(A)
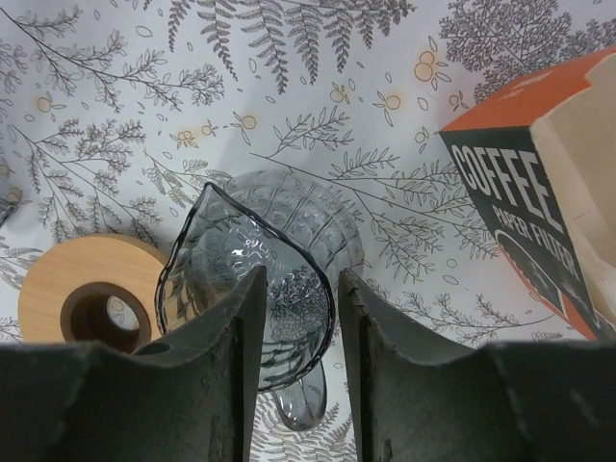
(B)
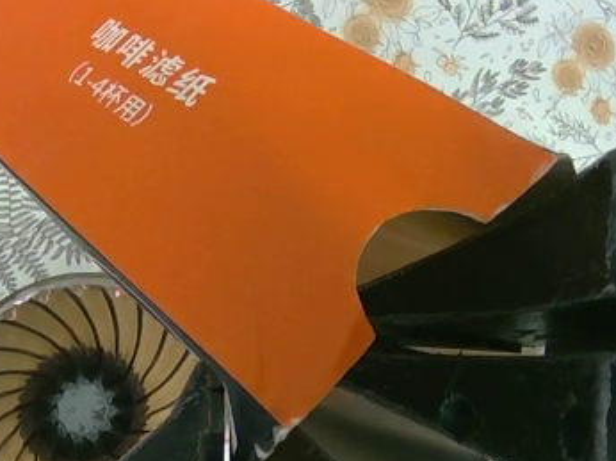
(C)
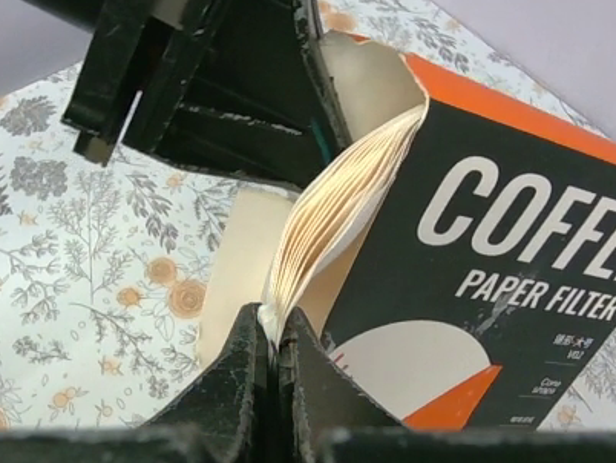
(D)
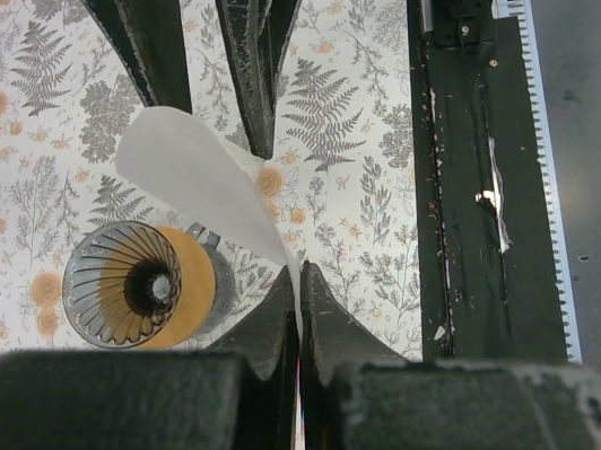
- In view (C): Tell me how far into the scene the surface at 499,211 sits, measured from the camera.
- 18.2cm
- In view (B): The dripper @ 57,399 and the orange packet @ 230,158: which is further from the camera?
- the dripper
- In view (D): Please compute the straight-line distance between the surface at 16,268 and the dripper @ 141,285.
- 25.2cm
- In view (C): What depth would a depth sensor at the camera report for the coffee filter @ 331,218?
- 14.4cm
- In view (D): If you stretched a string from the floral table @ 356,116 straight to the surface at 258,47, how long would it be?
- 42.7cm
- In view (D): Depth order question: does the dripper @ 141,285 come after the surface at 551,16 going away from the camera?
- no
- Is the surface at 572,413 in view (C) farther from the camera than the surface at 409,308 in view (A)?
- yes
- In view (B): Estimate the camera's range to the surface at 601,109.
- 58.7cm
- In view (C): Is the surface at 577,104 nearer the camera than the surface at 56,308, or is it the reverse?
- the surface at 56,308
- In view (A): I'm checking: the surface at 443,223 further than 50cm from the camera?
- no
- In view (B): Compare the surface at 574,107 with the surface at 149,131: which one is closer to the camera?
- the surface at 149,131
